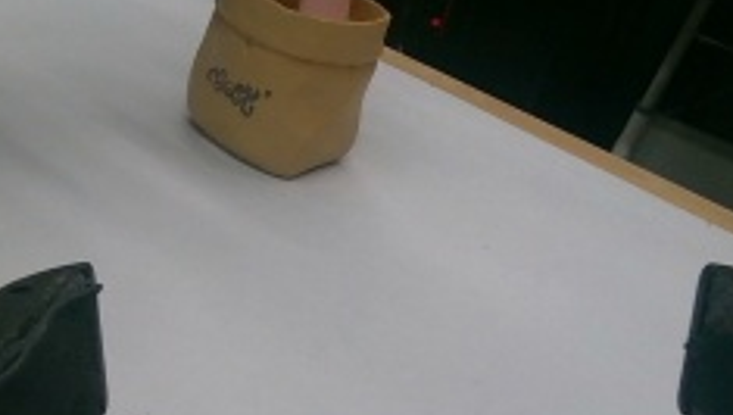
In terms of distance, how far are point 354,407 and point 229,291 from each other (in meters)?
0.063

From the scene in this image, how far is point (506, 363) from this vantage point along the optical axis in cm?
24.6

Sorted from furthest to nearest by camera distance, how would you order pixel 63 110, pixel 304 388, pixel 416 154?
pixel 416 154
pixel 63 110
pixel 304 388

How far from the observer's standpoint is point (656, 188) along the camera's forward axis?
490 mm

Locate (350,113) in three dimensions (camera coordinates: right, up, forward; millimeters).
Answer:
(-8, 43, 320)

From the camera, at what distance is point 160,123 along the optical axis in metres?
0.332

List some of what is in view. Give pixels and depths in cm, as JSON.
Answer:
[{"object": "small tan sack-shaped pot", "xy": [288, 70], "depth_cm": 29.0}]

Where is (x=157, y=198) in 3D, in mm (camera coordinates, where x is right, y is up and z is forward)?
(-86, 4, 275)

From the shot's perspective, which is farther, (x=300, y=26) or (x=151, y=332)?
(x=300, y=26)

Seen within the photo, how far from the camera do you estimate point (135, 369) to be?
19.5 cm

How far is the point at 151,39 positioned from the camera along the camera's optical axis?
1.378 ft

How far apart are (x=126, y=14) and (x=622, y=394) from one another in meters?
0.374

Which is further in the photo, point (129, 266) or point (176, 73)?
point (176, 73)

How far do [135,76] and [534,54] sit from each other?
1540 millimetres

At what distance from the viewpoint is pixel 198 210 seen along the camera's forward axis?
0.905 feet

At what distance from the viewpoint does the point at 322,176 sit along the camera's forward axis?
330 mm

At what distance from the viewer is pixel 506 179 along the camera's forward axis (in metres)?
0.387

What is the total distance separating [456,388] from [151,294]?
0.108 meters
